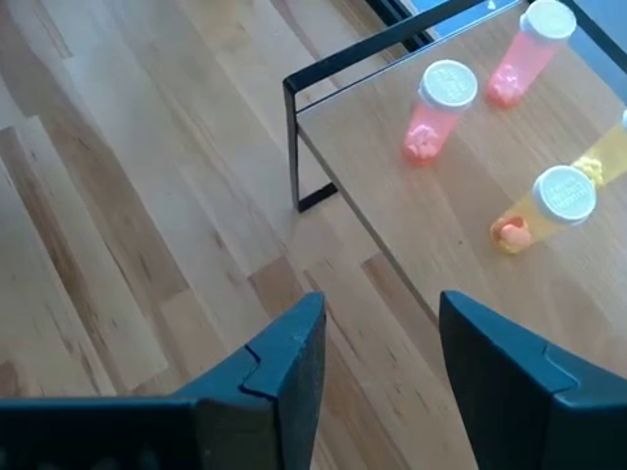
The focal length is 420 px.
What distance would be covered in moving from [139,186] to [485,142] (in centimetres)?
31.2

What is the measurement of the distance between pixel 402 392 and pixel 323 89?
1.015 ft

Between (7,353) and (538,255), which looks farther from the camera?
(7,353)

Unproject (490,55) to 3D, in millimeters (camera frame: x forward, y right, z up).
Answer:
(285, 124, 126)

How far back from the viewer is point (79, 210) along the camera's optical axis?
0.403m

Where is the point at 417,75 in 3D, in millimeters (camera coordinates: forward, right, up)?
(279, 70, 108)

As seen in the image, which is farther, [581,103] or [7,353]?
[7,353]

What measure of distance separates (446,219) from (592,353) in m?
0.107

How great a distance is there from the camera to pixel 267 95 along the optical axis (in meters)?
0.446

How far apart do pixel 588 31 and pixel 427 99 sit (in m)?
1.898

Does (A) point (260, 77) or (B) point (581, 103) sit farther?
(A) point (260, 77)

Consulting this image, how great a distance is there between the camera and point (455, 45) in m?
0.289

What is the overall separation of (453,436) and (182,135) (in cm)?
37.3

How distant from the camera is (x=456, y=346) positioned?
0.092m

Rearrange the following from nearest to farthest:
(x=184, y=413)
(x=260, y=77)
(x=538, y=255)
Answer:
(x=184, y=413)
(x=538, y=255)
(x=260, y=77)

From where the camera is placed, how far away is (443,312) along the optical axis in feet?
0.332

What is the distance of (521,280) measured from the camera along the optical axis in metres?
0.229

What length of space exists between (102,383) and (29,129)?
25.6 centimetres

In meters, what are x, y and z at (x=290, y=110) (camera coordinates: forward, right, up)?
(0.249, -0.013, 0.073)

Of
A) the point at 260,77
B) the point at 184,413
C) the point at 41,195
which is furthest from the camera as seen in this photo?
the point at 260,77

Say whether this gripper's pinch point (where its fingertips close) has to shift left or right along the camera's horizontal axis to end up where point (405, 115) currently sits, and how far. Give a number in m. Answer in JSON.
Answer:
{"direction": "right", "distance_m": 0.039}

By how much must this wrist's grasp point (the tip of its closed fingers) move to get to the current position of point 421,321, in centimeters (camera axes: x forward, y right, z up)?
(26.5, 7.7, -5.9)

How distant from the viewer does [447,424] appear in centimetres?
34.4

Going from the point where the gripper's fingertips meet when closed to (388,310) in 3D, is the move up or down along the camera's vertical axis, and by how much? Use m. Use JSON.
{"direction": "down", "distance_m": 0.049}

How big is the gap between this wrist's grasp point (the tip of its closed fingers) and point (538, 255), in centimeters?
16.8

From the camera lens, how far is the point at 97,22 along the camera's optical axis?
1.555 feet

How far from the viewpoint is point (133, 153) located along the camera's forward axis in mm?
422
